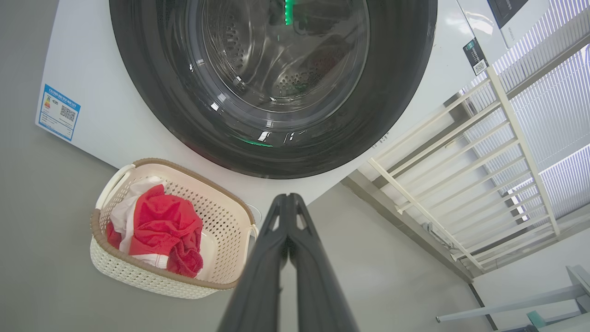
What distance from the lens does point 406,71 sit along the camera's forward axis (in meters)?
0.345

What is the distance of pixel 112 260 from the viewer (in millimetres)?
318

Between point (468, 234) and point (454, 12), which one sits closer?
point (454, 12)

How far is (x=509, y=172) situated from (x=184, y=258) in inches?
81.91

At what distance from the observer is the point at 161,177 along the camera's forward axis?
472 millimetres

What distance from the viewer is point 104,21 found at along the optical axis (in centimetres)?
32.0

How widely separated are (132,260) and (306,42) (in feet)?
1.411

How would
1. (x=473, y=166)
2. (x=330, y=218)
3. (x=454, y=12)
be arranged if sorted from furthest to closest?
(x=473, y=166) → (x=330, y=218) → (x=454, y=12)

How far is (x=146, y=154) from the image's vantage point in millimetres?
473

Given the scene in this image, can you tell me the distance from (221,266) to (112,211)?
240 millimetres

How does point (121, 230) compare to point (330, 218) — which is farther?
point (330, 218)

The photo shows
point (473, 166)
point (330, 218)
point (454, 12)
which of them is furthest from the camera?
point (473, 166)

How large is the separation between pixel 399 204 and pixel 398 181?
0.206 metres

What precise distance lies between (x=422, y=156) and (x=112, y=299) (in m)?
1.657

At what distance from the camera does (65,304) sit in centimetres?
31.9

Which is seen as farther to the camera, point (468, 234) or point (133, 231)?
point (468, 234)

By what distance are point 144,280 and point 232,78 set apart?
14.83 inches

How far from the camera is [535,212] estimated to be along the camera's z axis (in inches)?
69.67

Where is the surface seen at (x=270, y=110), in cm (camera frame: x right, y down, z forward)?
(-4.9, -10.2, 45.1)

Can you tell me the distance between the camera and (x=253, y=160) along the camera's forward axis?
0.439 m

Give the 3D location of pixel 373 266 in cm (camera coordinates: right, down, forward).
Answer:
(37.8, 51.3, 108.1)

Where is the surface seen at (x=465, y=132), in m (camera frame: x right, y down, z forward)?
(1.113, -0.191, 1.434)

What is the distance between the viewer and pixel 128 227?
1.270ft
